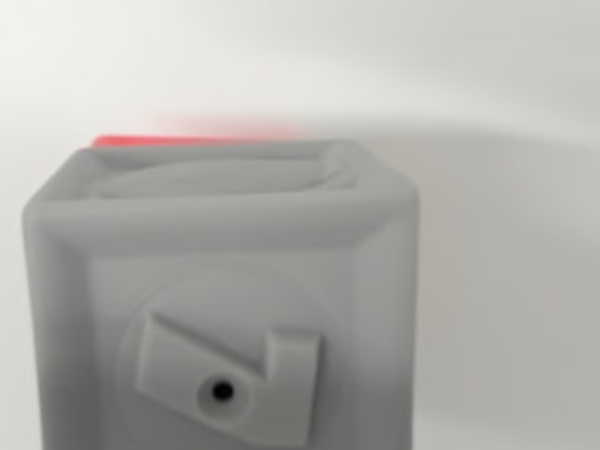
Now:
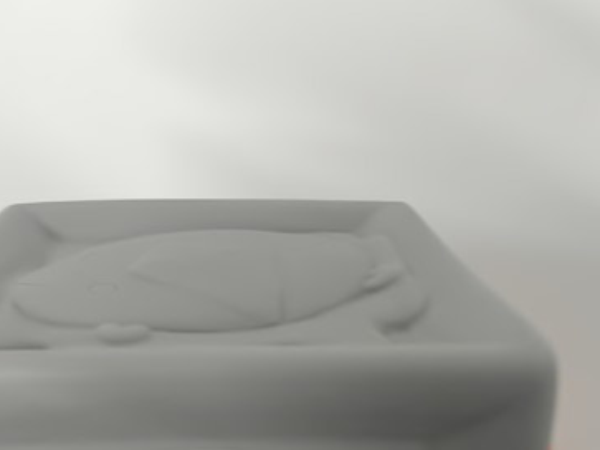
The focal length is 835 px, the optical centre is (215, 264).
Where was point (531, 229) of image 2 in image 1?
out of view
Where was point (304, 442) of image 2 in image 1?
moved
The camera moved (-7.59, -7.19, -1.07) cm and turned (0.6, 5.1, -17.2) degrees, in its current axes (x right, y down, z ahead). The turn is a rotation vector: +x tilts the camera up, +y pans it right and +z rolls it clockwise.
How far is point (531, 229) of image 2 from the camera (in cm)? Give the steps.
Match in image 1: out of view, so can't triangulate
Depth by eye ~ 21.4 cm
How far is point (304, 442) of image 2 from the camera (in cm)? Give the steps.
Match in image 1: it moved, so can't triangulate
Depth by eye ~ 7.6 cm
